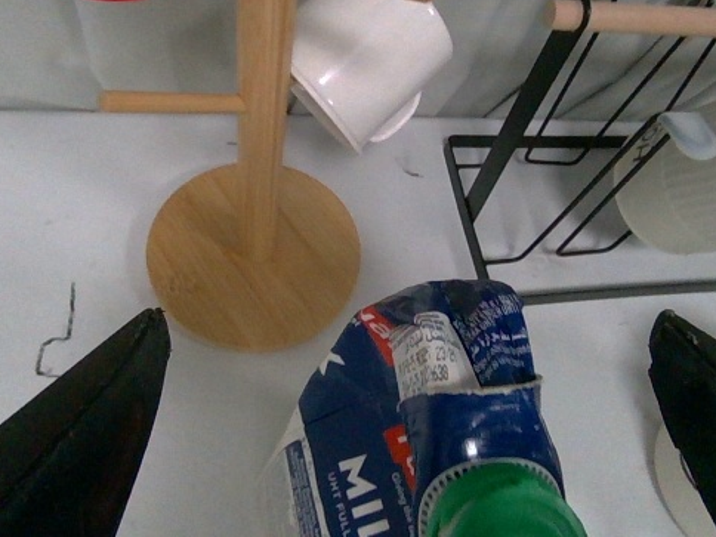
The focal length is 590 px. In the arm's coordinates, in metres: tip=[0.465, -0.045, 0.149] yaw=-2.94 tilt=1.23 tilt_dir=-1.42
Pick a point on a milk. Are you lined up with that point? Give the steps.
Milk: pixel (456, 406)
Where the gripper would land if it went straight down: (311, 489)
Offset right in the image ≈ 0.018 m
Offset up in the image ≈ -0.006 m, after correcting for the viewing angle (in raw pixels, the point is above the landing spot)
Image right, in the arm's axes = (cos(yaw), sin(yaw)) = (cos(-2.94), sin(-2.94)) = (-0.980, -0.200)
Image up, in the arm's axes = (-sin(yaw), cos(yaw)) = (0.200, -0.980)
Move = offset right × image right + offset up × image up = 0.018 × (-0.980, -0.200) + (-0.006) × (0.200, -0.980) = (-0.019, 0.002) m
New position = tip + move = (0.465, -0.045) + (-0.019, 0.002) = (0.446, -0.043) m
Distance to move = √((-0.019)² + 0.002²) = 0.019 m
Lined up (within 0.02 m)? 0.019 < 0.02, so yes
